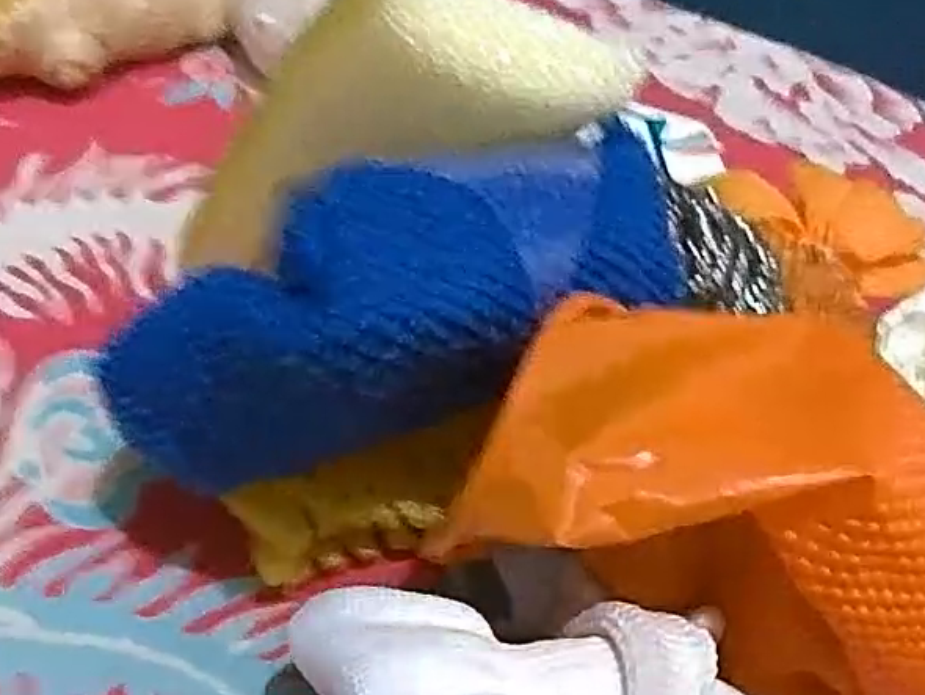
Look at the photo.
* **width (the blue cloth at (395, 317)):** 3.5 centimeters.
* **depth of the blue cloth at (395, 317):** 10.9 centimeters.
